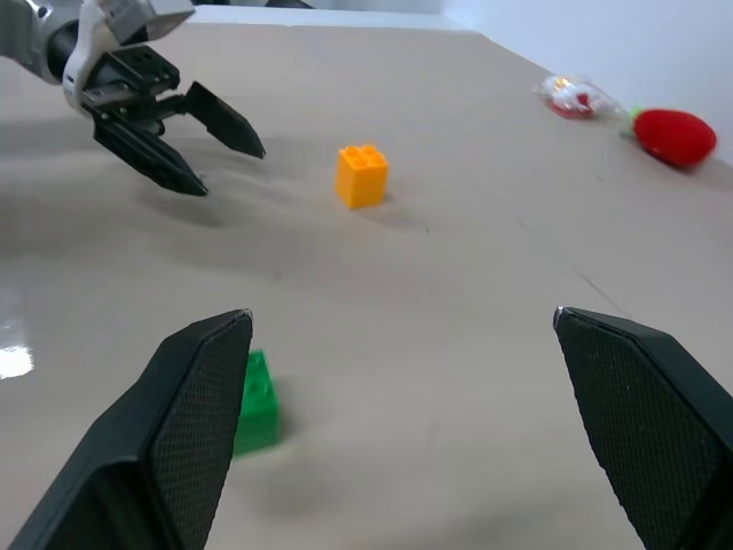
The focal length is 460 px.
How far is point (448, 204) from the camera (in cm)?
39.7
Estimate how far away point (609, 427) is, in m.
0.080
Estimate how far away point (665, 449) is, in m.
0.066
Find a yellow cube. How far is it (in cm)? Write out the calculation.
Position in the image: (362, 171)
Opposite edges: (362, 147), (362, 206)
Span in pixels = 206 − 147 = 59 px
True span ≈ 4.7 cm
Depth = focal length × true span / span in pixels = 460 × 4.7 / 59 = 36.6 cm
